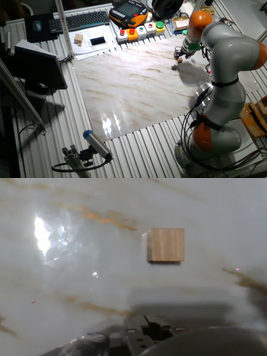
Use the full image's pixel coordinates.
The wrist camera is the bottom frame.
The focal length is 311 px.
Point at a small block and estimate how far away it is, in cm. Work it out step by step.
Location: (166, 244)
Edge pixels: (165, 228), (165, 262)
Size in pixels = 262 - 228 = 34 px
True size ~ 3.1 cm
Depth = focal length * true size / size in pixels = 311 * 3.1 / 34 = 28.4 cm
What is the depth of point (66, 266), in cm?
31.3
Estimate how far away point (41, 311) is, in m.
0.311
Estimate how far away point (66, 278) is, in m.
0.312
